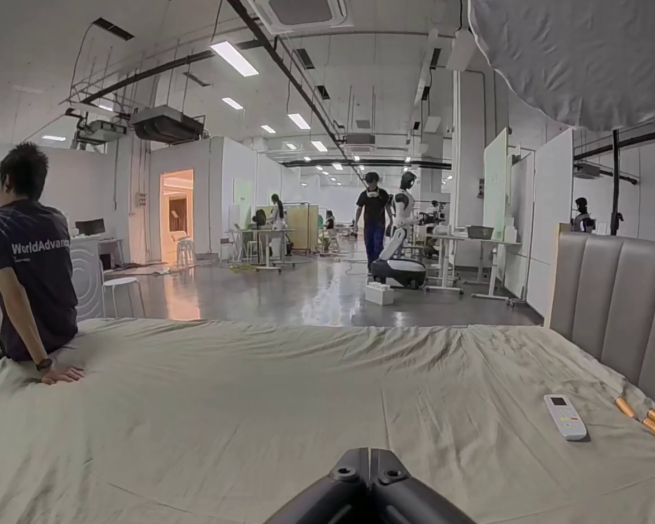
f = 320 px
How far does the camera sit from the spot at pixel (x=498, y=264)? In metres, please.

4.1m

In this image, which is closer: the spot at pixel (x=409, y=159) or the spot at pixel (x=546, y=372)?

the spot at pixel (x=546, y=372)

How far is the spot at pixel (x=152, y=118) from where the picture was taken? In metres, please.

5.9m

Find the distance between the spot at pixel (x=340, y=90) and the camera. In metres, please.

7.2m

